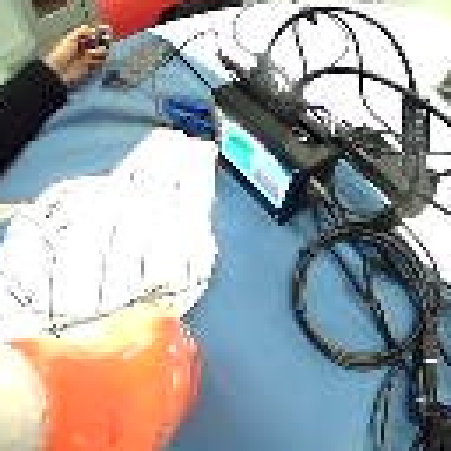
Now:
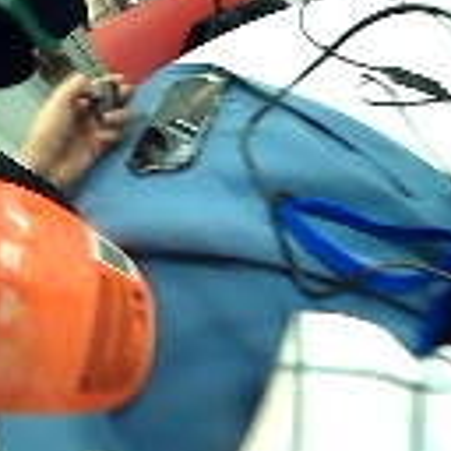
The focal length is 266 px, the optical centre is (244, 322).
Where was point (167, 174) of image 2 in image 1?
[118, 88]
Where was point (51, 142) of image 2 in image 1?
[61, 60]
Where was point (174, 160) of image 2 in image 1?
[126, 84]
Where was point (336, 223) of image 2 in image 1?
[181, 110]
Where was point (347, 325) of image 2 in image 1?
[166, 130]
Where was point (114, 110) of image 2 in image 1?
[99, 47]
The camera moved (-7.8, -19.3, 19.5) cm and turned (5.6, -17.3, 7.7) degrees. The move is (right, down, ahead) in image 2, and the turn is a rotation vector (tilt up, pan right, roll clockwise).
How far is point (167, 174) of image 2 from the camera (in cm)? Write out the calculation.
In image 1: (118, 88)
Lens distortion: too large to triangulate
Depth by eye ≈ 19.2 cm
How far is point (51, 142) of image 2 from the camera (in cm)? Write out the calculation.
In image 1: (61, 60)
Lens distortion: too large to triangulate
Depth by eye ≈ 17.0 cm
